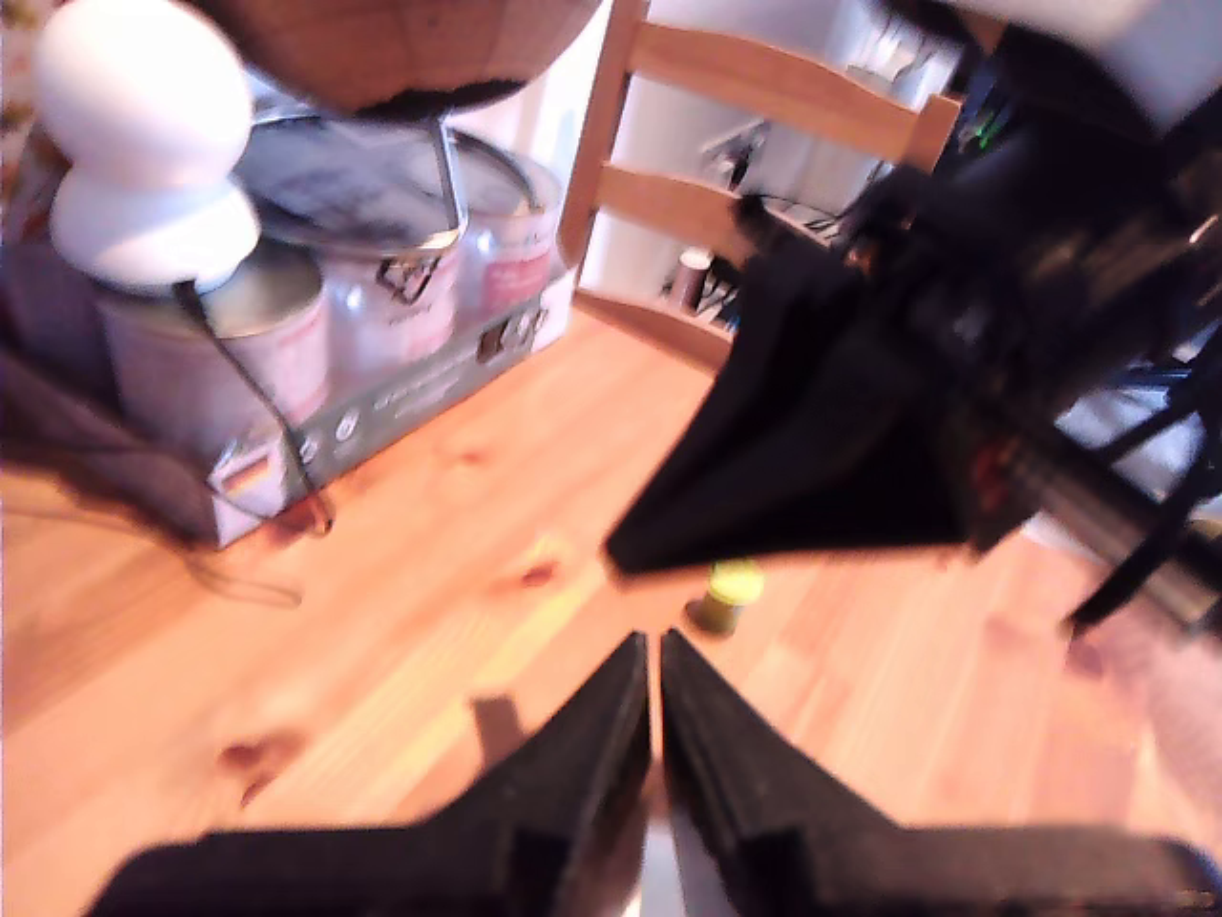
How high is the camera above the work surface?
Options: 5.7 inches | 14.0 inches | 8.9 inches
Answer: 14.0 inches
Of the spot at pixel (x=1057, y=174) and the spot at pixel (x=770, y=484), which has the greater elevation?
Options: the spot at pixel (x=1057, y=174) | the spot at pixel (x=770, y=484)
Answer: the spot at pixel (x=1057, y=174)
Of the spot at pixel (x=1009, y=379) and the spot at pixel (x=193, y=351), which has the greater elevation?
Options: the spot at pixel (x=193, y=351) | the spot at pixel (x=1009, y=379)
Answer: the spot at pixel (x=1009, y=379)
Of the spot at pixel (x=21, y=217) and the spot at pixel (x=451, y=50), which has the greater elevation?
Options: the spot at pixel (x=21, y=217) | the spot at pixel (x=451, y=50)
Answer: the spot at pixel (x=451, y=50)
